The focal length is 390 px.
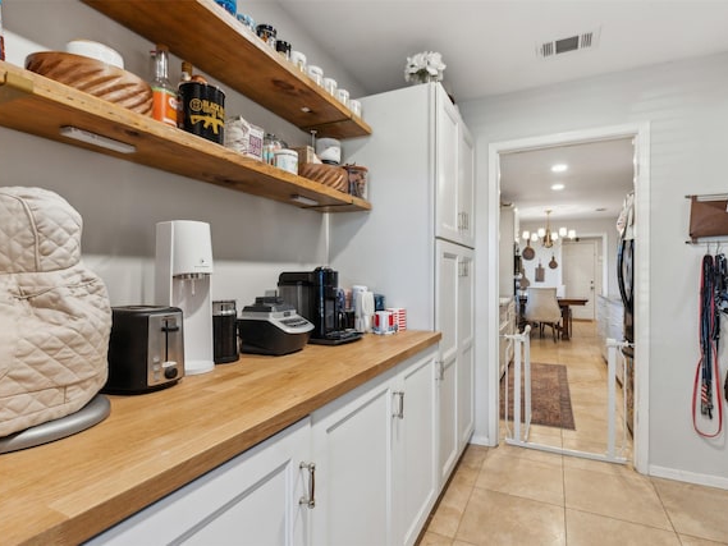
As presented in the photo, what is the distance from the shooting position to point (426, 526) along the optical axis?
1.86m

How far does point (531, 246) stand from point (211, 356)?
10164mm

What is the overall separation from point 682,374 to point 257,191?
2568 millimetres

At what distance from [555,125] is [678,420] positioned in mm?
1959

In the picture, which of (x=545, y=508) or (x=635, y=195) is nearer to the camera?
(x=545, y=508)

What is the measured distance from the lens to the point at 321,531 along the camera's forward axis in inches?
39.0

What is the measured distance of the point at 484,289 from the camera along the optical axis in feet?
9.11

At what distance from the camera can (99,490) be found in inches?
21.0

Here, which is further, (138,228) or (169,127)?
(138,228)

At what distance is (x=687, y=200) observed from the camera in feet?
7.31

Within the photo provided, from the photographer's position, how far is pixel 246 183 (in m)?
1.51

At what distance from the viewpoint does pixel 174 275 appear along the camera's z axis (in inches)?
44.4

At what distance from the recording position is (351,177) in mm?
1937

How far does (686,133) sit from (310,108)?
218 cm

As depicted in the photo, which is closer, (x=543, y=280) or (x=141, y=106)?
(x=141, y=106)

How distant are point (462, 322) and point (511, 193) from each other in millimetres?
4209

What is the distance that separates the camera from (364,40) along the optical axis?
211 cm

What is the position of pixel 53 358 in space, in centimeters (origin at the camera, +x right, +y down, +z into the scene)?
(-54, 15, 70)

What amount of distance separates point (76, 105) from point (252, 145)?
1.85 feet

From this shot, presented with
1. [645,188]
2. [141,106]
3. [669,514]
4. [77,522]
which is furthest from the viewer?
[645,188]

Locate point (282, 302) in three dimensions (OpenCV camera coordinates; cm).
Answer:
(-31, 11, 150)

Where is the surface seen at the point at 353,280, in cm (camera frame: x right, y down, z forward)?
(-5, 4, 212)

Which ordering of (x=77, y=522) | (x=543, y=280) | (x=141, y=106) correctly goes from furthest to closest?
1. (x=543, y=280)
2. (x=141, y=106)
3. (x=77, y=522)
